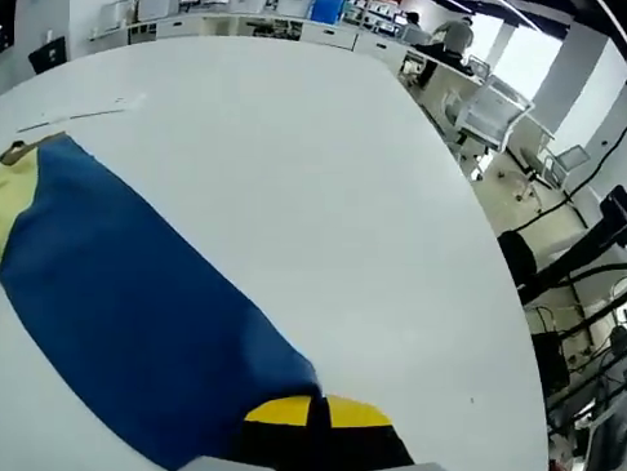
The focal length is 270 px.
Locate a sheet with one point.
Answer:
(83, 112)

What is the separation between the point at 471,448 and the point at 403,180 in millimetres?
232

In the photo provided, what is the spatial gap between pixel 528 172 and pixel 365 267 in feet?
10.01

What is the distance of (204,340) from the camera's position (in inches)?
4.75

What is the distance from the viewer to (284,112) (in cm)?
30.0

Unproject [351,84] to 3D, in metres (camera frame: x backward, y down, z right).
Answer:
(-0.435, -0.276, 0.067)

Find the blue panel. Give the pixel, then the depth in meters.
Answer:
[134,306], 0.123 meters

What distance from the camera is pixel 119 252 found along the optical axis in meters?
0.14

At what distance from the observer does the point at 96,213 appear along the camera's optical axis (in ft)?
0.51

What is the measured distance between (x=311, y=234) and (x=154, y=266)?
0.340 ft

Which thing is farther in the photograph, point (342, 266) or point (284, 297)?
point (342, 266)

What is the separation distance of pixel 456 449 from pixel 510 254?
1.29m

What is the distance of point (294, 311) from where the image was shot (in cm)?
14.4

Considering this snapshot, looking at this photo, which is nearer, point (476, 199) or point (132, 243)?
point (132, 243)

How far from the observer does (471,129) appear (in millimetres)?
1635

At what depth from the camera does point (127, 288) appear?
0.421 ft

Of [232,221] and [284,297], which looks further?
[232,221]

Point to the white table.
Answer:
(315, 196)

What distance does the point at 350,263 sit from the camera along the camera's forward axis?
6.79 inches

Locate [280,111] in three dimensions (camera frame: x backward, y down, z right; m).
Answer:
(-0.301, -0.150, -0.039)
